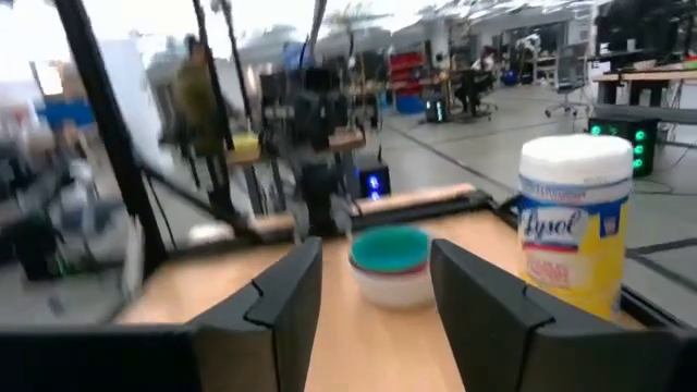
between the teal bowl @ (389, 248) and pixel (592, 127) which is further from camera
The farther one is pixel (592, 127).
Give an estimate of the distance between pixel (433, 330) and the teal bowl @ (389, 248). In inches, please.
It comes to 5.9 in.
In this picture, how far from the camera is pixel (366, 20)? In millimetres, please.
Pixel (366, 20) sits about 5313 mm away.
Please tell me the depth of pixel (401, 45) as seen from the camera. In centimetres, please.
554.8 cm from the camera.
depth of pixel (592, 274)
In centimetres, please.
Its depth is about 37.4 cm.
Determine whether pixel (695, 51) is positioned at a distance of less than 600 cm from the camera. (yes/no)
Yes.
